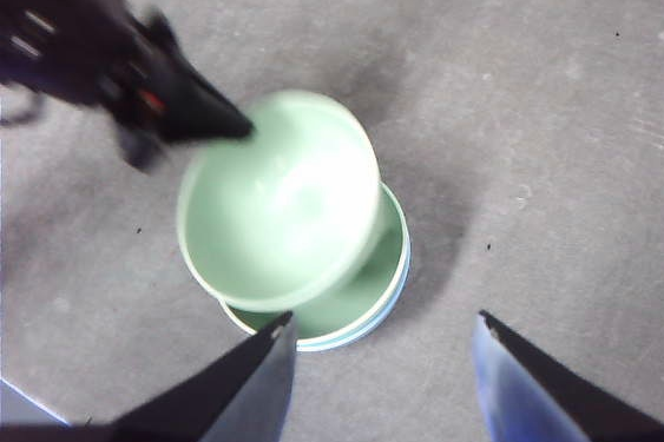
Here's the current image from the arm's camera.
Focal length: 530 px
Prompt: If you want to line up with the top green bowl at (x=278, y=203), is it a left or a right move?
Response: Left

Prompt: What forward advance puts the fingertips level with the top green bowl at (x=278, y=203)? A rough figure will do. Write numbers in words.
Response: Two hundred twenty-nine millimetres

